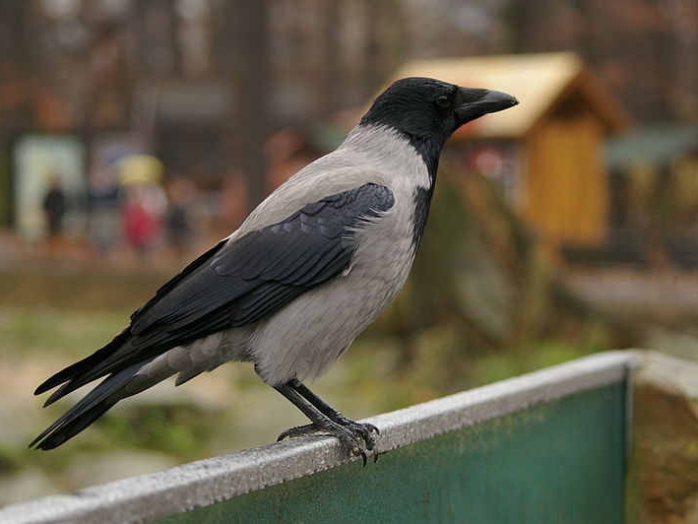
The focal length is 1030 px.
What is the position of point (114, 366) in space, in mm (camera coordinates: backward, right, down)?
(-2507, -571, 256)

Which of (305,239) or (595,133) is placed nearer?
(305,239)

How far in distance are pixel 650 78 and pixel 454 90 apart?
26495 millimetres

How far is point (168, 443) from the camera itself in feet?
26.2

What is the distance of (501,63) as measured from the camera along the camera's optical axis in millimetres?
18965

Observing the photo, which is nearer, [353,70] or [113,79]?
[113,79]

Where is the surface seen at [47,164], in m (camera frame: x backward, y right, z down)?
(-20.15, -5.90, -1.90)

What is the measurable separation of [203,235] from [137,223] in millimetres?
4853

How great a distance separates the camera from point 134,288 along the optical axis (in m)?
15.4

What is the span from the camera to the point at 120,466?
7.33 meters

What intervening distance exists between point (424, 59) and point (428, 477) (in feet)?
121

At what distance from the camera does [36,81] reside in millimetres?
25342

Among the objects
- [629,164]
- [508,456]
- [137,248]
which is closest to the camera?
[508,456]

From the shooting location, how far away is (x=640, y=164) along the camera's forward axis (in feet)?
75.4

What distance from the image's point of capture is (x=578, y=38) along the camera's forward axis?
2735cm

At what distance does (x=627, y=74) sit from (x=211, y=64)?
13.0 metres

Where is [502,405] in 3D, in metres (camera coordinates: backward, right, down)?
(-3.19, 0.48, 0.44)

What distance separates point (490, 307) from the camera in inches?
370

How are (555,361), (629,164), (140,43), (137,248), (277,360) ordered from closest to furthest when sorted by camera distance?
(277,360)
(555,361)
(137,248)
(629,164)
(140,43)

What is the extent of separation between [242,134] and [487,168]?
437 centimetres

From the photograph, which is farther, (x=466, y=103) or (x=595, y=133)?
(x=595, y=133)

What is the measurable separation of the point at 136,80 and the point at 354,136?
89.2 ft

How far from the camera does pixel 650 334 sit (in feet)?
31.8
